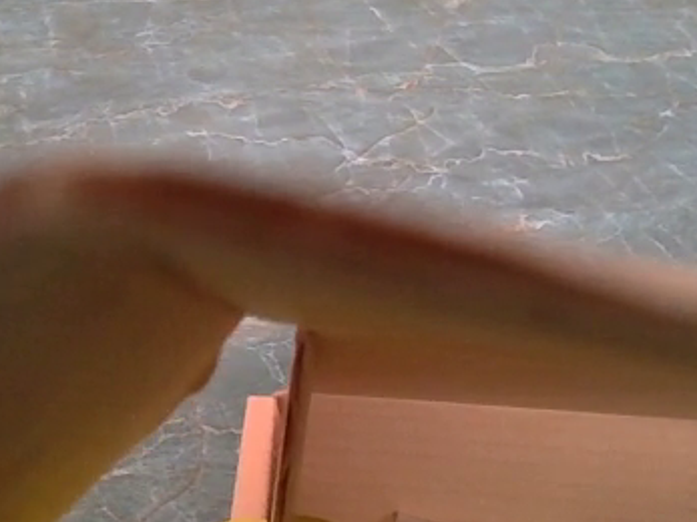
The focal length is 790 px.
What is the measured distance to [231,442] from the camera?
18.2cm

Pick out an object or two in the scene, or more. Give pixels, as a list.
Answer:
- paper box (593, 474)

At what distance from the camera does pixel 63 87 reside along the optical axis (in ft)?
0.935

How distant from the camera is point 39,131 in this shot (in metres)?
0.264

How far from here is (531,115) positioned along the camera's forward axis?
0.980 ft

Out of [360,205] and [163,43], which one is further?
[163,43]

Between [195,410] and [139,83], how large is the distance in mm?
153

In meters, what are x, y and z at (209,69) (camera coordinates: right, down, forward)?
(-0.054, -0.074, 0.303)

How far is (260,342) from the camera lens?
8.08 inches

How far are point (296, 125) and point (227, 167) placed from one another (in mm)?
35

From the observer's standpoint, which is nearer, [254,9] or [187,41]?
[187,41]

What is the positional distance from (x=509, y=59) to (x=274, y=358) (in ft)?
0.608

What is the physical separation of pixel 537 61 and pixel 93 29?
0.596 feet

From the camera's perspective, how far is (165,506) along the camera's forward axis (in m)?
0.168

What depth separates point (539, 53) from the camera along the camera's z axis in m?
0.334

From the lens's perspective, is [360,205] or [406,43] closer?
[360,205]

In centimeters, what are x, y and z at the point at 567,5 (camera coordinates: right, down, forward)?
(9.8, -11.5, 37.0)

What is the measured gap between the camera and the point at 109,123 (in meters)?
0.271
